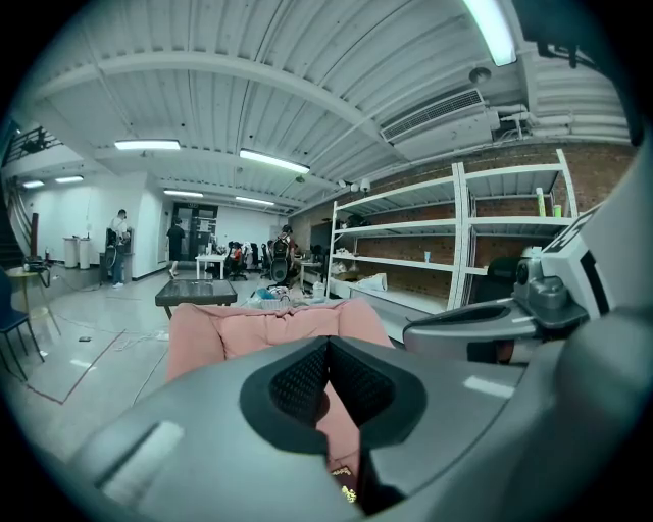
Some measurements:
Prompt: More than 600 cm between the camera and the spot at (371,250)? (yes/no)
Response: no

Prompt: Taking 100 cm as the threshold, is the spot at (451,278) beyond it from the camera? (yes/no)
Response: yes

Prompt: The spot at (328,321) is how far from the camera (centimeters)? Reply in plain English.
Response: The depth is 47 cm.

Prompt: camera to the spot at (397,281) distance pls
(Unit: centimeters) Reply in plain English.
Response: Roughly 224 cm.

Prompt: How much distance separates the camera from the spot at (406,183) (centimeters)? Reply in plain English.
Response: That's 211 cm.

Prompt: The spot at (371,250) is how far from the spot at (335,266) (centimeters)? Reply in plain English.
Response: Roughly 74 cm in a straight line.

